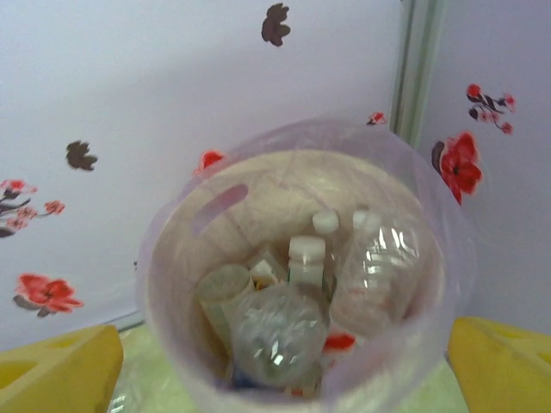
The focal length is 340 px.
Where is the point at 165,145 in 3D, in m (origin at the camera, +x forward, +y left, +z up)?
(0.414, 0.139, 0.076)

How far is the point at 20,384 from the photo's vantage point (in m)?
0.063

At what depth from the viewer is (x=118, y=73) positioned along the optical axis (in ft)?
1.123

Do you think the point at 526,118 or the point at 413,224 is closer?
the point at 413,224

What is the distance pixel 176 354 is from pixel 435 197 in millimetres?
237

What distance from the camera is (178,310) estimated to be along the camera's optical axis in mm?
335

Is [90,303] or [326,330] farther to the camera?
[90,303]

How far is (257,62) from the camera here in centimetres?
37.8

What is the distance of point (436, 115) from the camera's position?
439 mm

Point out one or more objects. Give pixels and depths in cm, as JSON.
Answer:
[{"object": "bin", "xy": [176, 258], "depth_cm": 35.4}]

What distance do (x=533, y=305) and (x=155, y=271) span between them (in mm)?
423

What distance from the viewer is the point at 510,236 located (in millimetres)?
389

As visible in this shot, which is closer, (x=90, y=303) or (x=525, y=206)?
(x=525, y=206)

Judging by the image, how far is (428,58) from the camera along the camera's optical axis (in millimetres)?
401

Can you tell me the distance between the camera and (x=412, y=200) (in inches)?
11.98

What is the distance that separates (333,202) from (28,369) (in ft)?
1.218

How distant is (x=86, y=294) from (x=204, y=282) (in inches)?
11.25

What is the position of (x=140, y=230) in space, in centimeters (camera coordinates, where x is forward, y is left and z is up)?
(49.6, 20.3, -3.4)
